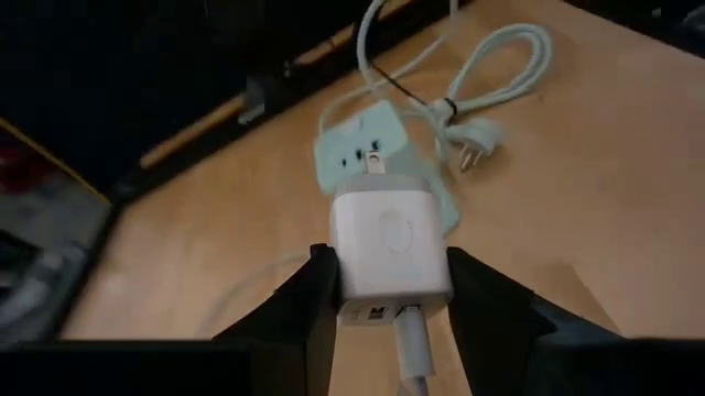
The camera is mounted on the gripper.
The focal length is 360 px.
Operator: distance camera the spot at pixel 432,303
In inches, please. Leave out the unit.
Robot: 3.9
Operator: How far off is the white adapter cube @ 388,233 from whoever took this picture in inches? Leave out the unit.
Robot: 4.0
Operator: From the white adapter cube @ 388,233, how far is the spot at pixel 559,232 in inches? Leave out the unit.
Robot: 7.0
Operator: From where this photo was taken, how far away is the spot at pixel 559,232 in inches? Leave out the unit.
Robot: 9.1
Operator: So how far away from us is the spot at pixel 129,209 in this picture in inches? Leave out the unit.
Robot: 24.5
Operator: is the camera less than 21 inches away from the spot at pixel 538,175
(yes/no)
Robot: Yes
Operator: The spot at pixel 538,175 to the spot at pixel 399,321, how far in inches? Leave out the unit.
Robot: 8.4
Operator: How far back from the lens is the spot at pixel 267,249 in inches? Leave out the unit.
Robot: 14.5
